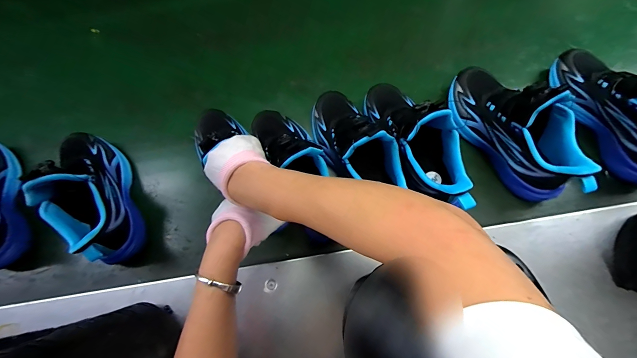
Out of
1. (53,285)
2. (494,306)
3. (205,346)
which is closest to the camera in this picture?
(494,306)

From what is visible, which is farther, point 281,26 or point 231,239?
point 281,26

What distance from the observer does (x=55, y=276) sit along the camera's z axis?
1.757ft

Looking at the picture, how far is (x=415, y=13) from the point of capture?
2.146ft

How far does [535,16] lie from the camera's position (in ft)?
2.10

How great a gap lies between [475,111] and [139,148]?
0.64 meters

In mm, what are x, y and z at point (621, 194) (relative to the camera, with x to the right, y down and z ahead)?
(499, 25, 500)

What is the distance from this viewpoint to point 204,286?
13.61 inches

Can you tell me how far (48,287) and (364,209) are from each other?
59.5 cm

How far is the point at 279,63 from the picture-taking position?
0.64m

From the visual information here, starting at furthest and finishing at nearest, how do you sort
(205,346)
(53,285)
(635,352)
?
(53,285), (635,352), (205,346)

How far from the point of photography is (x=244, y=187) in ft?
1.16

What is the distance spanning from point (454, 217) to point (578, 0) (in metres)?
0.74

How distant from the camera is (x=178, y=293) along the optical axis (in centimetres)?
48.7

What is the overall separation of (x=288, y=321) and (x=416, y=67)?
1.688ft

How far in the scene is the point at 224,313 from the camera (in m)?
0.34

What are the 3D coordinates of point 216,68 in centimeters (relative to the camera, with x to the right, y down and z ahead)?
(-22.7, -24.5, 67.4)

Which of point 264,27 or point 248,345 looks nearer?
point 248,345

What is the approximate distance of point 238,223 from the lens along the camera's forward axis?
1.233ft

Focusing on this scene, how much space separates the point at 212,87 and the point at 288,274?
1.401 feet

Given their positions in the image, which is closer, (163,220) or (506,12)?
(163,220)

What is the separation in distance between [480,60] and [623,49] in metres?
0.27

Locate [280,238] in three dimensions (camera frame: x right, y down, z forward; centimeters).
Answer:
(-6.4, 10.1, 51.4)
